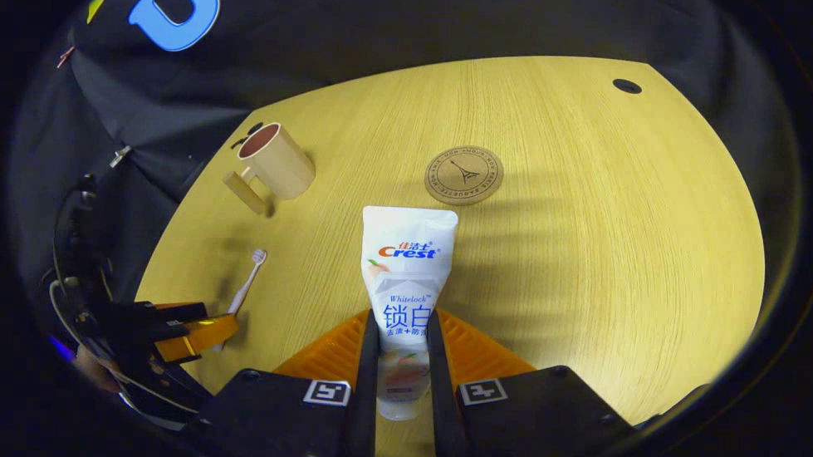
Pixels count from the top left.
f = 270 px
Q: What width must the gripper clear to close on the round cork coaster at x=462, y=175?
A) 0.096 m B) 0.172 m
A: A) 0.096 m
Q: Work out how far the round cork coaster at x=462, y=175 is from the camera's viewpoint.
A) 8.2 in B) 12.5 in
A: B) 12.5 in
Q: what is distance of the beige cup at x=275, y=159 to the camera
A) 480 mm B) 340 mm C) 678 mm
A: B) 340 mm
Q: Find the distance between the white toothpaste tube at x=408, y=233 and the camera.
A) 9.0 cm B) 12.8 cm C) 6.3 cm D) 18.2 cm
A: B) 12.8 cm
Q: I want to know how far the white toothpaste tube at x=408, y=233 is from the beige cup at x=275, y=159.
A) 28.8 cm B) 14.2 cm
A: A) 28.8 cm
